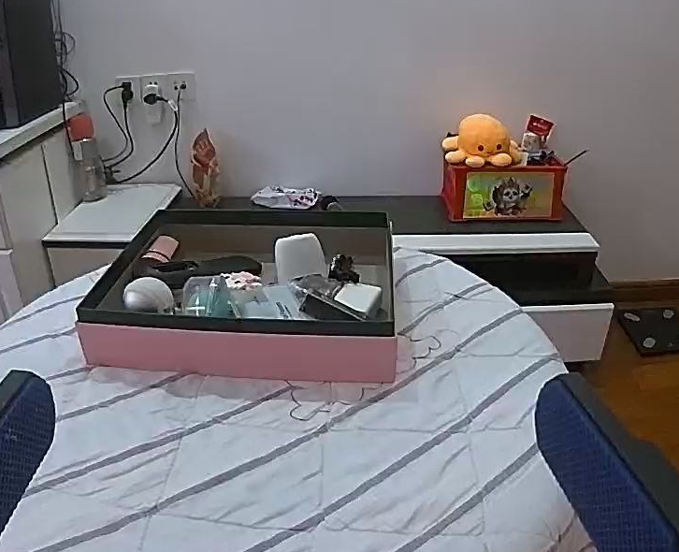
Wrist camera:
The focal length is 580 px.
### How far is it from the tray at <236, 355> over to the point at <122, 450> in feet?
0.4 feet

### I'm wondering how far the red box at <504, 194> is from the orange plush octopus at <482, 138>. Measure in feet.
0.6 feet

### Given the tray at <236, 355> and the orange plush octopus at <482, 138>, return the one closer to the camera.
The tray

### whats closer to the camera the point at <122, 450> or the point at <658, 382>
The point at <122, 450>

